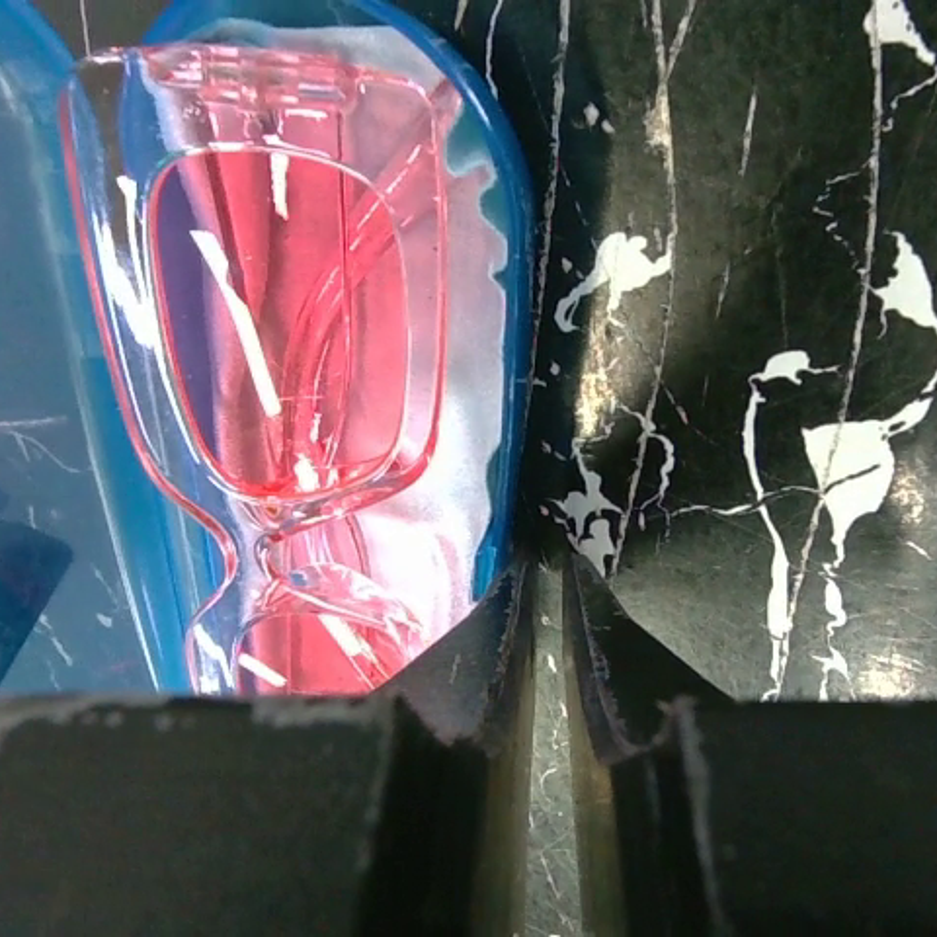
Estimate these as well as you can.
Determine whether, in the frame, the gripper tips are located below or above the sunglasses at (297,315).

In the frame, the gripper tips are below the sunglasses at (297,315).

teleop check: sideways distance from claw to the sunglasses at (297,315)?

1.4 in left or so.

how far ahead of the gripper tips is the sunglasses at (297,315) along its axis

Estimated 0.4 in.

